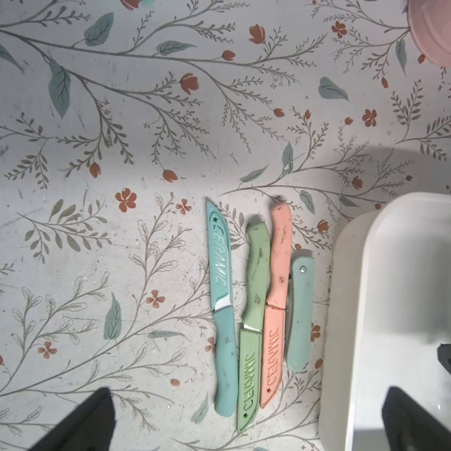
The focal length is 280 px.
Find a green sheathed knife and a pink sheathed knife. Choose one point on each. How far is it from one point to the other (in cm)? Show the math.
Green sheathed knife: at (248, 397), depth ~ 24.4 cm
Pink sheathed knife: at (281, 212), depth ~ 23.7 cm
Offset in the image plane ~ 15.6 cm
Depth offset = 24.4 - 23.7 = 0.7 cm
Distance = sqrt(offset in the image plane**2 + depth offset**2) = sqrt(15.6**2 + 0.7**2) = 15.6 cm
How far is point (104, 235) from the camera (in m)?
0.219
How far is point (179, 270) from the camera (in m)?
0.232
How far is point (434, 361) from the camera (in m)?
0.282
